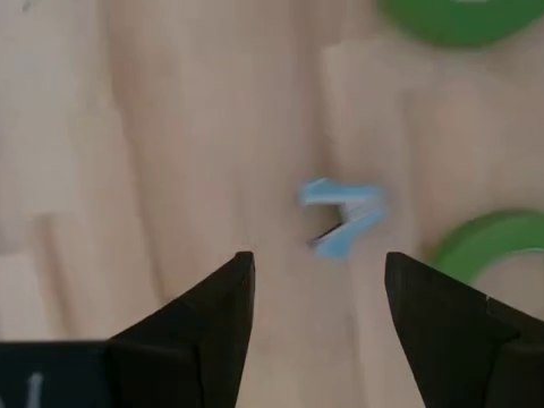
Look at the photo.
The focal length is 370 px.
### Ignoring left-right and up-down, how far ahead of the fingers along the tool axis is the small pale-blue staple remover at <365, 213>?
Approx. 0.117 m.

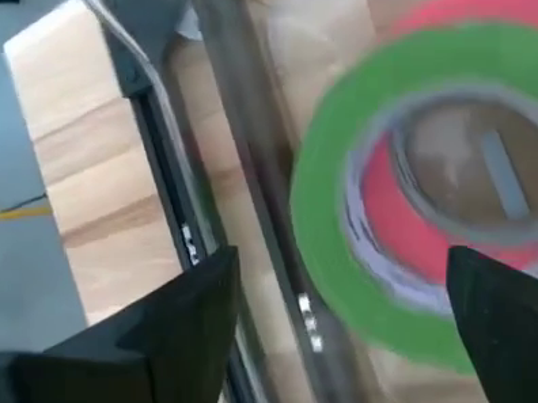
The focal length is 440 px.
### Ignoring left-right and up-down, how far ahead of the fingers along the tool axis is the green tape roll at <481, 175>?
Approx. 0.075 m.

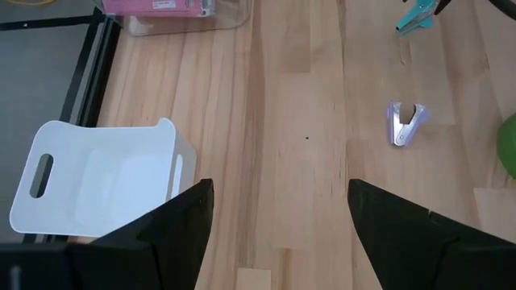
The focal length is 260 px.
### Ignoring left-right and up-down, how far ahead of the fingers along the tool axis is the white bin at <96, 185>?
Approx. 0.243 m.

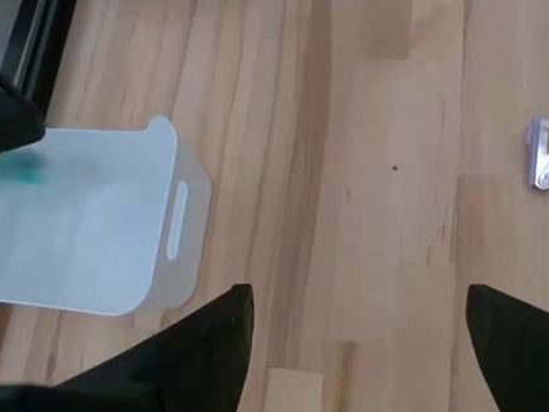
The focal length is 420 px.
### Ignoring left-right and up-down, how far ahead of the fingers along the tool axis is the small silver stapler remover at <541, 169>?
Approx. 0.216 m.

